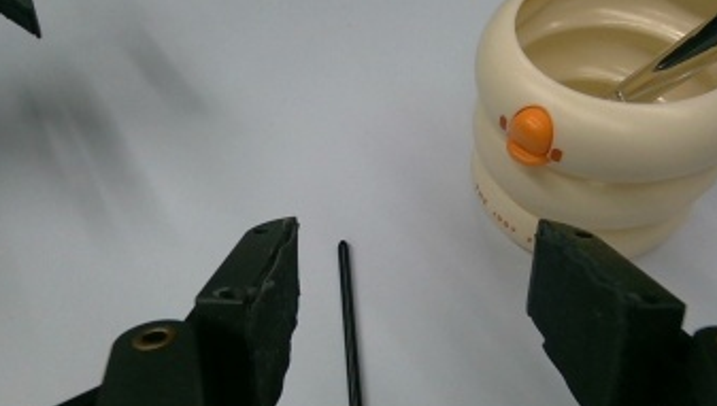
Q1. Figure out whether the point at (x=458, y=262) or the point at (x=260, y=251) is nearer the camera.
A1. In this photo, of the point at (x=260, y=251) and the point at (x=458, y=262), the one closer to the camera is the point at (x=260, y=251).

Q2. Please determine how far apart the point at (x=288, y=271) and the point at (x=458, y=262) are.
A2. From the point at (x=288, y=271) to the point at (x=458, y=262) it is 15.8 cm.

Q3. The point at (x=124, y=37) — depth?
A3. The range from the camera to the point at (x=124, y=37) is 39.5 cm.

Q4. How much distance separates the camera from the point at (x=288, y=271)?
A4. The camera is separated from the point at (x=288, y=271) by 8.6 cm.

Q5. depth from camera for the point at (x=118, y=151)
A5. The distance from the camera to the point at (x=118, y=151) is 32.4 cm.

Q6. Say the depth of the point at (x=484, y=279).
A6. The scene depth at the point at (x=484, y=279) is 22.3 cm.

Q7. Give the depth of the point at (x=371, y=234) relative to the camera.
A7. The distance between the lens and the point at (x=371, y=234) is 24.9 cm.

